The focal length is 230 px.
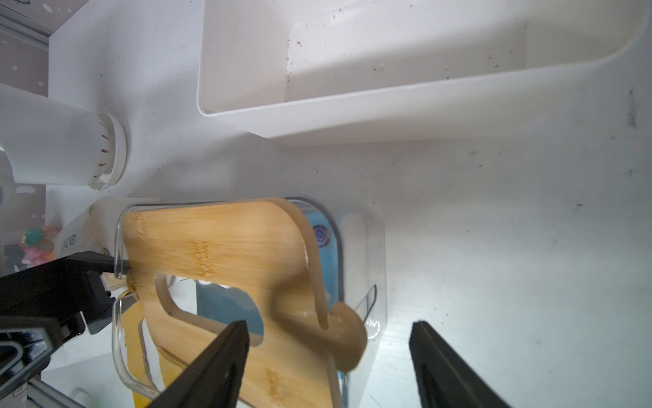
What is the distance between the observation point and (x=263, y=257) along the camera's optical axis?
97mm

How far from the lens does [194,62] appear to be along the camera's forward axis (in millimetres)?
307

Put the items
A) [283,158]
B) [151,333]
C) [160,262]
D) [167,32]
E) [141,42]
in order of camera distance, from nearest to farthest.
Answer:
[160,262] → [151,333] → [283,158] → [167,32] → [141,42]

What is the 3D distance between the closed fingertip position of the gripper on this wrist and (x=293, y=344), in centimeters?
1.6

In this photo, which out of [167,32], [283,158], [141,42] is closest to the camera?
[283,158]

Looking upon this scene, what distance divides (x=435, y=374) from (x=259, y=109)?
139mm

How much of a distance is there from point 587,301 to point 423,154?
13.4 centimetres

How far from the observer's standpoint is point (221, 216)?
0.11 meters

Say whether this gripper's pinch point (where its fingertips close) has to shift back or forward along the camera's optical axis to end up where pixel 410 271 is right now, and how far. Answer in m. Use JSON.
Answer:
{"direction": "forward", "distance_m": 0.090}

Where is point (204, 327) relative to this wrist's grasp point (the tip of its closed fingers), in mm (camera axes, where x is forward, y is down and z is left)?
(42, 20, 74)

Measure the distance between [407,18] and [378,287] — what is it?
215mm

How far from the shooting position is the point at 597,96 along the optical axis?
14.4cm

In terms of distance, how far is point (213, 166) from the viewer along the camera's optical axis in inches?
11.18

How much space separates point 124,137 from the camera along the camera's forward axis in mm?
365

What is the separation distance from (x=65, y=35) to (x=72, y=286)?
59.7 centimetres

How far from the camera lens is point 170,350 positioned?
0.523 feet

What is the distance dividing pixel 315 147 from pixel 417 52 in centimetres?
11.4

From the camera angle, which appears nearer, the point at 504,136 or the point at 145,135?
the point at 504,136

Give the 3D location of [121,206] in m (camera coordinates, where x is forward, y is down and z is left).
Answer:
(0.279, 0.006, 0.252)

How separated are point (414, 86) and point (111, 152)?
44.7 cm

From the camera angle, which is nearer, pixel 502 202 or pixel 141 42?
pixel 502 202

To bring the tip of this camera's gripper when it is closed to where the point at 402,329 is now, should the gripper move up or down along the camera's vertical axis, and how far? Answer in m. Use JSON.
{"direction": "down", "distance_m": 0.047}

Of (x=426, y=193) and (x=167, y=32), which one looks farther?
(x=167, y=32)

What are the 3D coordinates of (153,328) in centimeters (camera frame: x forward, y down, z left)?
(16.8, 8.7, 12.8)

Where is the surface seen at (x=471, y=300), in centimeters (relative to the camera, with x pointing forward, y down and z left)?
(16.8, 6.7, -10.6)

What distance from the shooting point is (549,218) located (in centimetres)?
15.2

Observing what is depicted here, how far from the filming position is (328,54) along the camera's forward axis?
0.732ft
